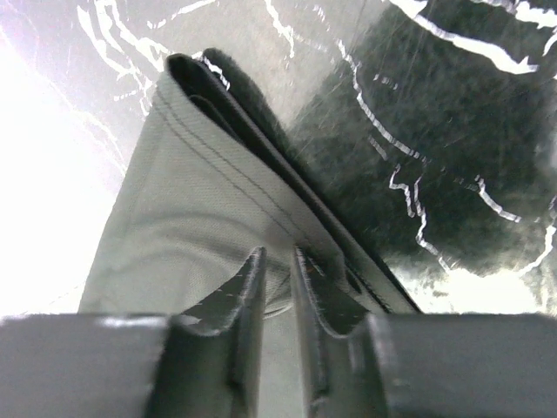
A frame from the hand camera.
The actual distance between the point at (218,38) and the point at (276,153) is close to 0.047 m.
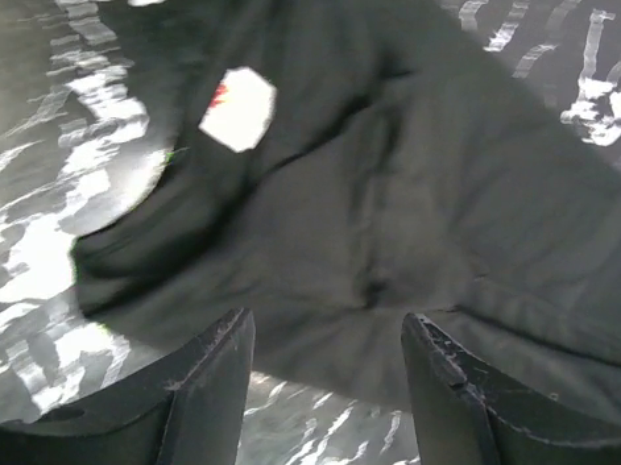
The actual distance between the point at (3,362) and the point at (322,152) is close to 0.190 m.
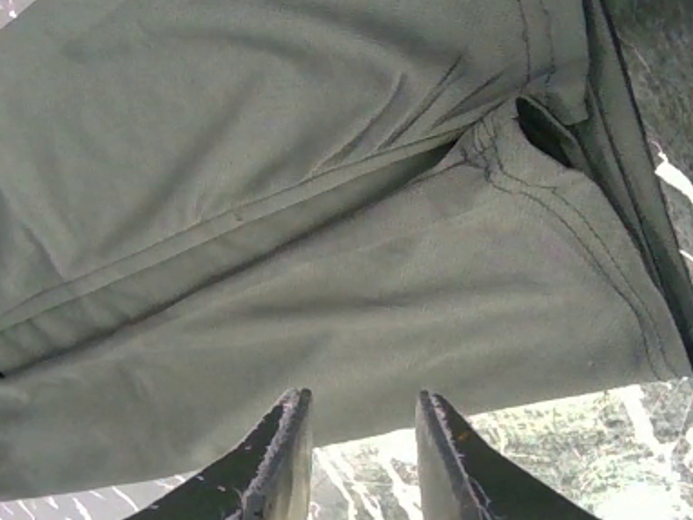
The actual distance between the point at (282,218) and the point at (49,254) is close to 0.136 m.
